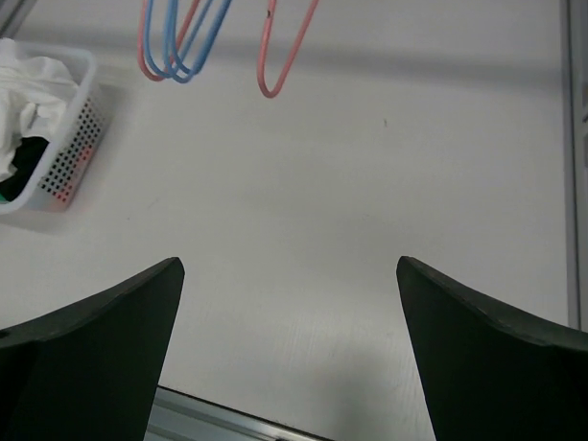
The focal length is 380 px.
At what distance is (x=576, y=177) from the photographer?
0.46 m

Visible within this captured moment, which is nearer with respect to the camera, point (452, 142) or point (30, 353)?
point (30, 353)

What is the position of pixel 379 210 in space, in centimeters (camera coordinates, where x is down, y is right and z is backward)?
(-1.3, 11.3, -49.6)

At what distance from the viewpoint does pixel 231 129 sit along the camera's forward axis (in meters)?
0.58

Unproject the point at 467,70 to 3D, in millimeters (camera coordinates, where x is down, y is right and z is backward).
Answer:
(-222, 257, -552)

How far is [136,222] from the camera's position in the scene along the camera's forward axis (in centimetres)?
54.9

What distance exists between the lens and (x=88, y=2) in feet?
2.46

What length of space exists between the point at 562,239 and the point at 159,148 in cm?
57.1

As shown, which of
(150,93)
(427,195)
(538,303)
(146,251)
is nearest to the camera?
(538,303)

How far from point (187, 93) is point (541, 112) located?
0.53 m

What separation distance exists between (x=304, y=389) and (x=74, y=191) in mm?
455

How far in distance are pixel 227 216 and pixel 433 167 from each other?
290 millimetres

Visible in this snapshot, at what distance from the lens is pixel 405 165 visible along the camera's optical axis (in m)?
0.51

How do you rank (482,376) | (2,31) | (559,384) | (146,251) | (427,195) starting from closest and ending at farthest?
1. (559,384)
2. (482,376)
3. (427,195)
4. (146,251)
5. (2,31)

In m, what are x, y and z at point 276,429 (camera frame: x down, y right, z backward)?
(0.238, -0.020, -0.423)

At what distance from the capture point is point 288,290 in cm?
47.8

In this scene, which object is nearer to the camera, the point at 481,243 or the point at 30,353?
the point at 30,353

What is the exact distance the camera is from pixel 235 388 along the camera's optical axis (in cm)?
44.6

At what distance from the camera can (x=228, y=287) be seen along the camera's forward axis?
1.614ft

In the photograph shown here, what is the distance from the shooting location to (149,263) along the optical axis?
0.52 metres

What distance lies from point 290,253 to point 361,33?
38.4 centimetres

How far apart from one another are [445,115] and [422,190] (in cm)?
12.2

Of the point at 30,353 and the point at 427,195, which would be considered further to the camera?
the point at 427,195
